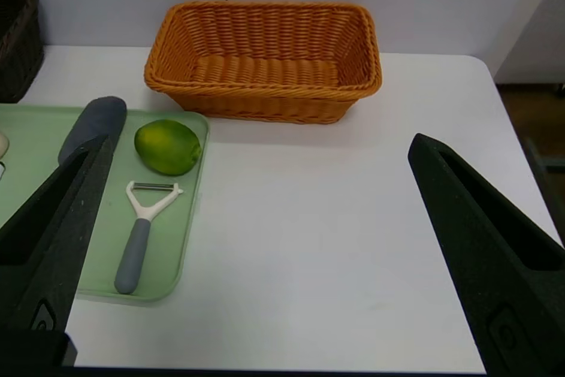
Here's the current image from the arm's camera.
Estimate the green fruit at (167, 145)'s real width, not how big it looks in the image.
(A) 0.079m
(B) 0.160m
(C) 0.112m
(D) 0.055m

A

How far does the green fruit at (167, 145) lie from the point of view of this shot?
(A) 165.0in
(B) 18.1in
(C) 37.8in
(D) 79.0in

B

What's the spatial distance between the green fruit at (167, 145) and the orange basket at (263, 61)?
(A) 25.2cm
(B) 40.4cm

A

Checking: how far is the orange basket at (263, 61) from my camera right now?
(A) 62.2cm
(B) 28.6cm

A

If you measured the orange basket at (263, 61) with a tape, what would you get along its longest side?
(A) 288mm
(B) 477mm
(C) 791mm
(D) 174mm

A

